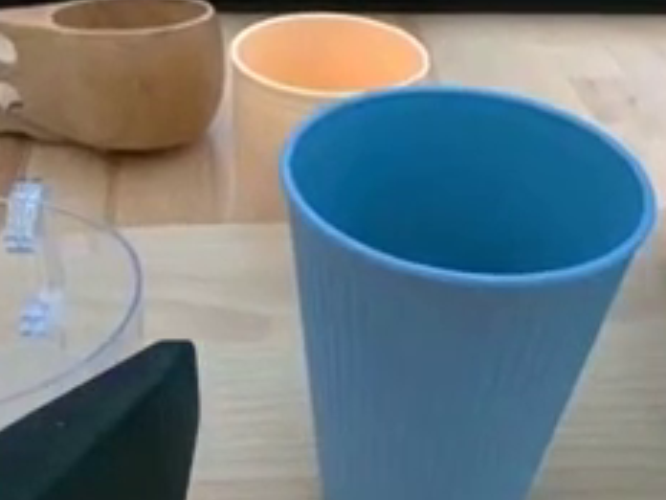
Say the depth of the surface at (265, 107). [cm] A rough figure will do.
It's 38 cm away.
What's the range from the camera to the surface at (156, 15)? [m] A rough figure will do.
It's about 0.51 m away.
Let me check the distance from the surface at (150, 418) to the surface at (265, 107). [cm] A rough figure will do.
roughly 30 cm
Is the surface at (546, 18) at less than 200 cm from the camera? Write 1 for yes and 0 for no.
1
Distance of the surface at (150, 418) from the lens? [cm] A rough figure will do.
Depth: 9 cm.
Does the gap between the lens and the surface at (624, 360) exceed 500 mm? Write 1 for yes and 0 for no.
0
